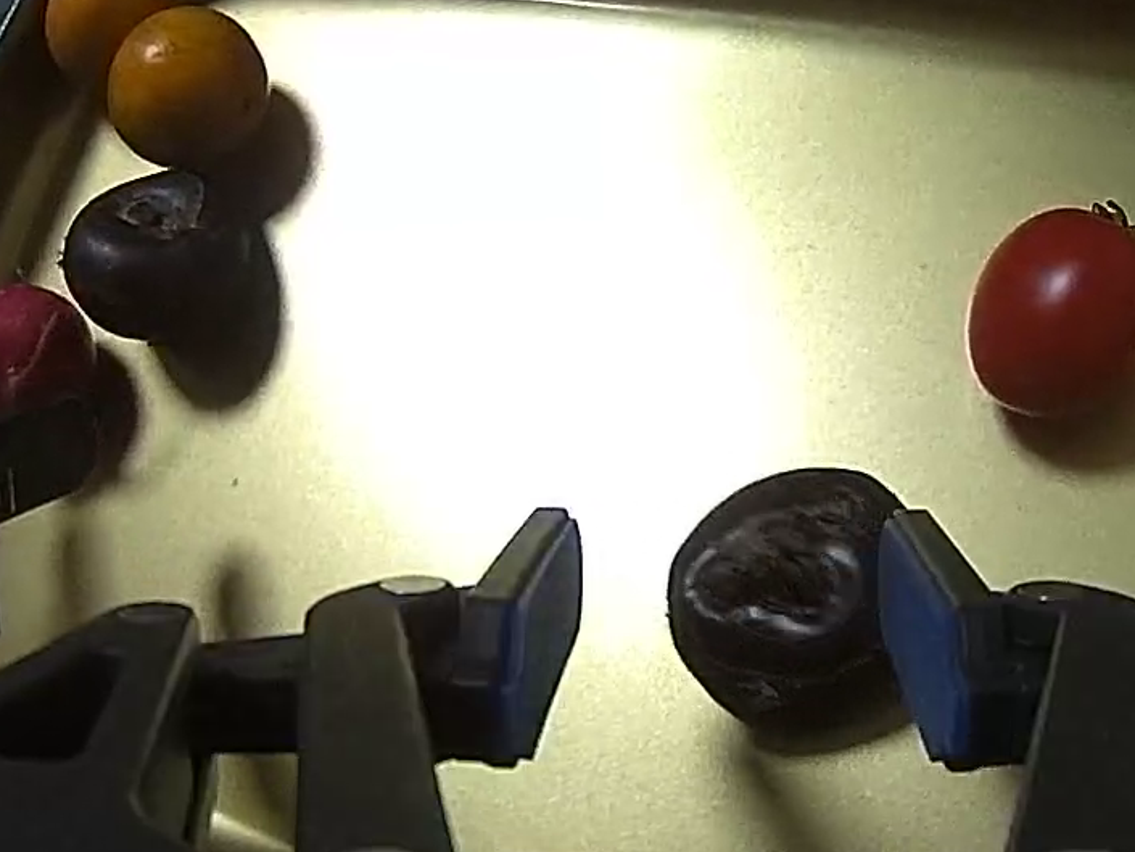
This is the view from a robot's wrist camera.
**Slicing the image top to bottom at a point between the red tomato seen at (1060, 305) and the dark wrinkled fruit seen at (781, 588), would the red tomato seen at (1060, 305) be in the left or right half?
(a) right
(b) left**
(a) right

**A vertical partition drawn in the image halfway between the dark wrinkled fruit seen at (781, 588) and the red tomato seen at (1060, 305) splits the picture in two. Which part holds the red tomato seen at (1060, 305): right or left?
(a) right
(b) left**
(a) right

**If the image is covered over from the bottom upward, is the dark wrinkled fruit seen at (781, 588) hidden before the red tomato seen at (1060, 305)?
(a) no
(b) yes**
(b) yes

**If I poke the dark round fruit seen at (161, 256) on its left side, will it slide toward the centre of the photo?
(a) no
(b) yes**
(b) yes

